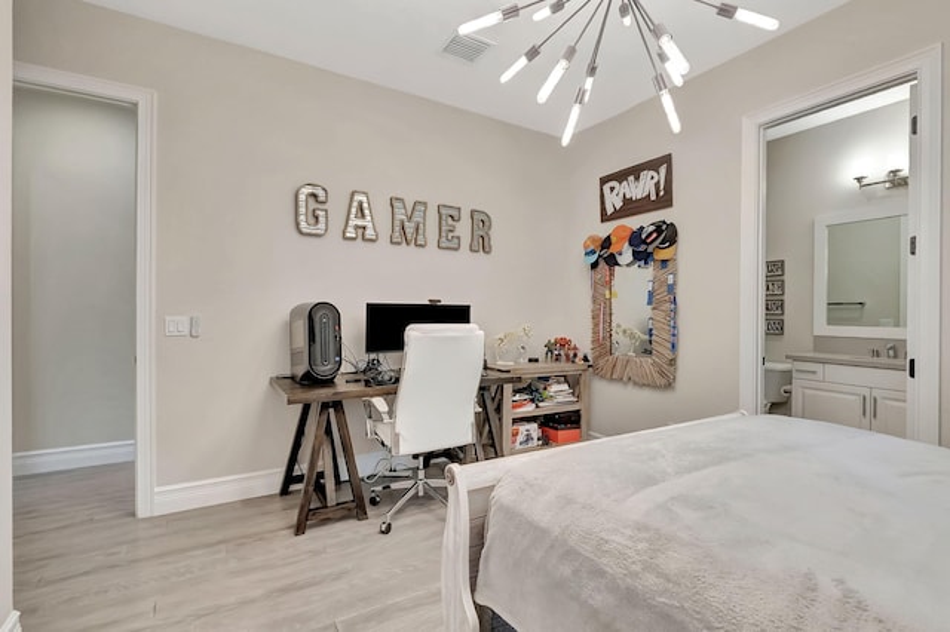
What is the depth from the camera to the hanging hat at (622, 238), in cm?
355.6
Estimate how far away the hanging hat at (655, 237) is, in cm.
328.0
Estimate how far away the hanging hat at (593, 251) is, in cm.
379.1
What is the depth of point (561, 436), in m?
3.56
